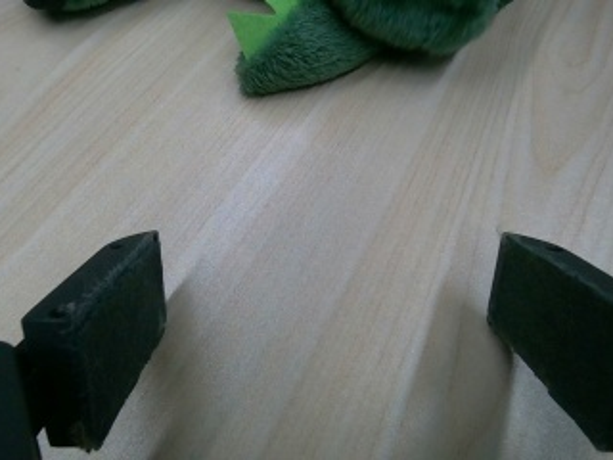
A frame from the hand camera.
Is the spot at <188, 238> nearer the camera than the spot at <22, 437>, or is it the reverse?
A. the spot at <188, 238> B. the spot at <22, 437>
B
